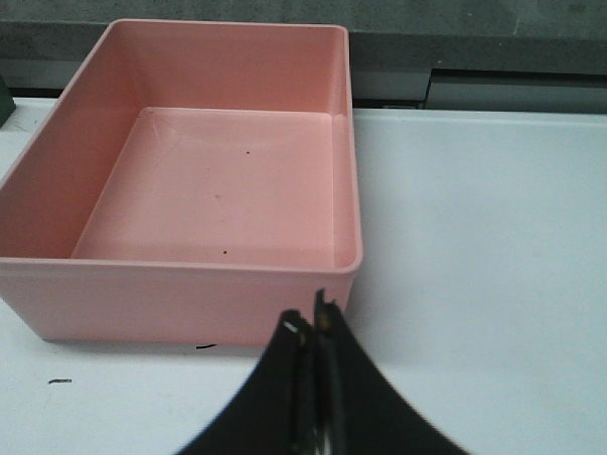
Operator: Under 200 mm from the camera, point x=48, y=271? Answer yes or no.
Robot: no
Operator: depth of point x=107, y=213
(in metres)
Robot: 0.453
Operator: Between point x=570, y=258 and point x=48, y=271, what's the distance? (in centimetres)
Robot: 40.4
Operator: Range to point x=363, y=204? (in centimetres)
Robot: 47.3
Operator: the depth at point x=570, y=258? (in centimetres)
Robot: 43.3
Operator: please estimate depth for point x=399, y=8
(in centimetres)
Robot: 55.1
